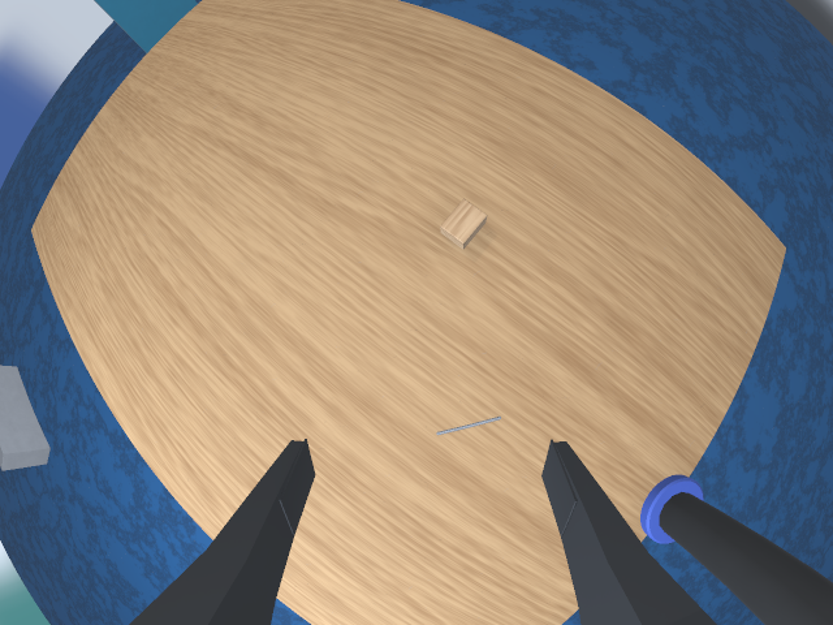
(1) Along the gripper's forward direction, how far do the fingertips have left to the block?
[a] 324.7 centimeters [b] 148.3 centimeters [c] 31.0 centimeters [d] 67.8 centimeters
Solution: [c]
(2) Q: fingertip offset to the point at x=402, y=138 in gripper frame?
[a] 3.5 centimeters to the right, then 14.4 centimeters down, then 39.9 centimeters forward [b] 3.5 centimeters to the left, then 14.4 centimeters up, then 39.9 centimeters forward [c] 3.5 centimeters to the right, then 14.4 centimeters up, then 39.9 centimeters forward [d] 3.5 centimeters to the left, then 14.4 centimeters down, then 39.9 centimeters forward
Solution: [b]
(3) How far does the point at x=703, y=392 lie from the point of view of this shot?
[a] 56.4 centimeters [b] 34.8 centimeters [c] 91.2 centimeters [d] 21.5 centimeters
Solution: [b]
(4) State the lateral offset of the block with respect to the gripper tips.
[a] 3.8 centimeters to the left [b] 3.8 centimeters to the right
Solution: [b]
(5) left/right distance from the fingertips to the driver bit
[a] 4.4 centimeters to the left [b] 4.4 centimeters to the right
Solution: [b]
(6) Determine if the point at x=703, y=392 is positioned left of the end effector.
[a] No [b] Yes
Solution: [a]
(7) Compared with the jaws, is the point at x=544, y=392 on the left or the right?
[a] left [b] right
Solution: [b]
